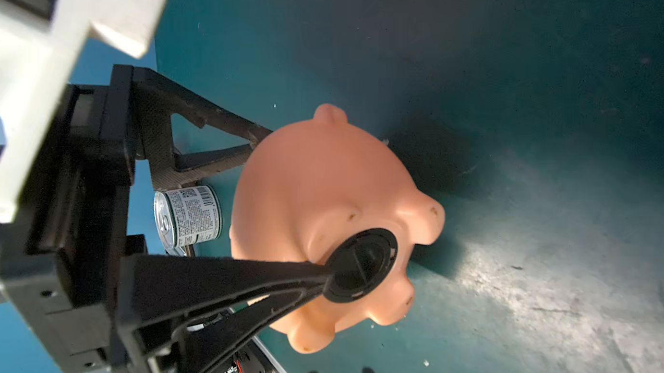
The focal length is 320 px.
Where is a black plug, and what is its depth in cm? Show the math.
Location: (361, 264)
Opposite edges: (326, 298), (391, 233)
Apparent span = √((391 − 326)² + (298 − 233)²) = 92 px
Physical span ≈ 4.2 cm
Distance = focal length × physical span / apparent span = 320 × 4.2 / 92 = 14.6 cm
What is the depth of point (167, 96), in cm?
17.1
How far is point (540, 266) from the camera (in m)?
0.157
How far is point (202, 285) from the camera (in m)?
0.119
